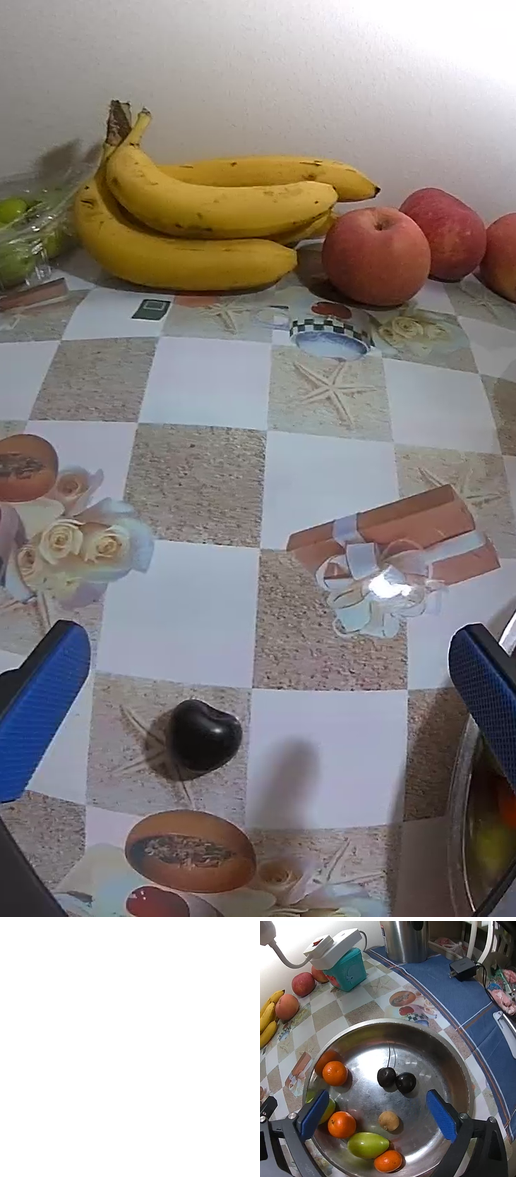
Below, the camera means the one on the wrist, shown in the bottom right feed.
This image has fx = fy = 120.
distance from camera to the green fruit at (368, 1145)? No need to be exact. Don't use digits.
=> One hundred seven millimetres
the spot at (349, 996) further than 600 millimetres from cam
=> No
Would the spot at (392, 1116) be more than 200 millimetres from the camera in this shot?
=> No
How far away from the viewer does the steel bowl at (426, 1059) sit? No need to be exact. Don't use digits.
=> One hundred sixty-six millimetres
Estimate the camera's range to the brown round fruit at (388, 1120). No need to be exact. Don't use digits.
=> One hundred twenty-five millimetres
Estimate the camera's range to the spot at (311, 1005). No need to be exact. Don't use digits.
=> Two hundred forty-two millimetres
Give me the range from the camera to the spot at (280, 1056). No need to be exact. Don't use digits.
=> Two hundred one millimetres
